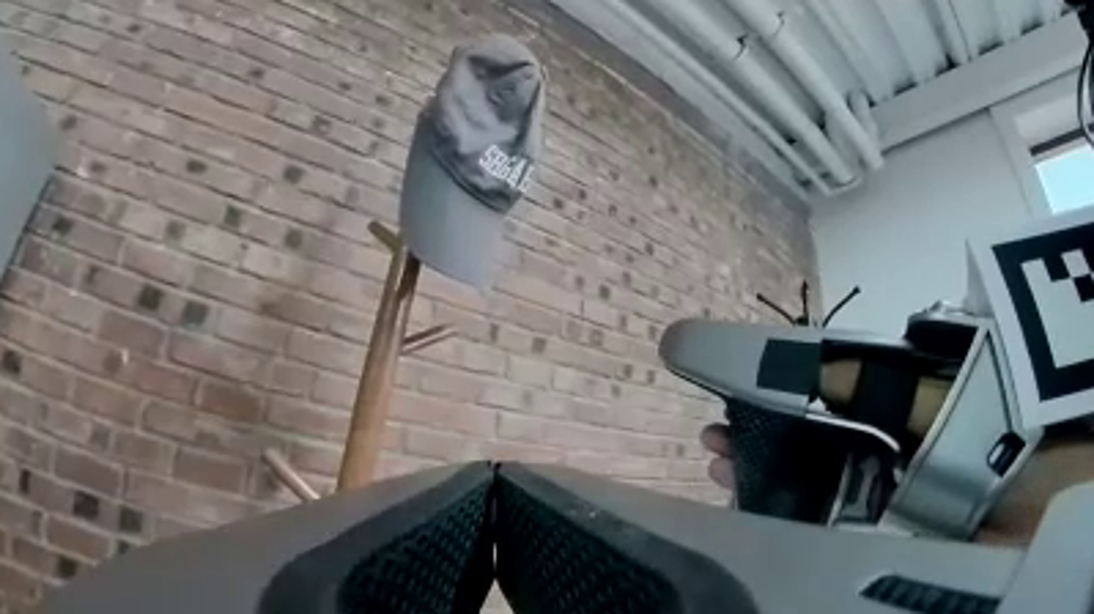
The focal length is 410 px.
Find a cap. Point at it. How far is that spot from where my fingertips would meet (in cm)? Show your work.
Where the fingertips would meet: at (518, 453), depth ≈ 11.0 cm
Cap: at (475, 143), depth ≈ 36.5 cm
Ahead = object depth − fingertip depth = 36.5 − 11.0 = 25.5 cm
Right of the fingertips ≈ -2.1 cm
Down from the fingertips ≈ -16.2 cm
Total distance = √(ahead² + right² + down²) = √(25.5² + (-2.1)² + (-16.2)²) = 30.3 cm
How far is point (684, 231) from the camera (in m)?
1.268
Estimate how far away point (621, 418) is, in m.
0.951
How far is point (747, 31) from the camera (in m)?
1.264
